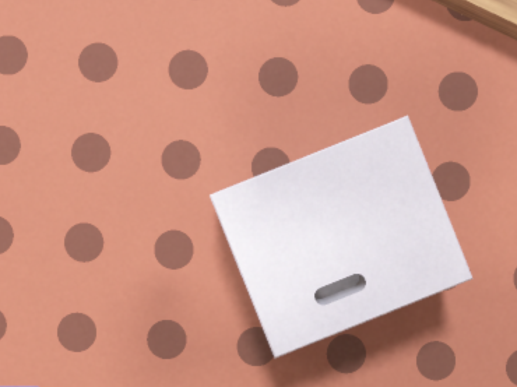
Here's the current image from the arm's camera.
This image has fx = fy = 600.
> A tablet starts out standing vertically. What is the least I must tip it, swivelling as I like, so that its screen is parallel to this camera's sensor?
about 89°
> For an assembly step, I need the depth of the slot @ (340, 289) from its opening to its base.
about 11 mm
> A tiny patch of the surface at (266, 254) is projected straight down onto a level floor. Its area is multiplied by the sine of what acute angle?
about 90°
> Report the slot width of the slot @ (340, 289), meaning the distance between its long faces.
about 5 mm
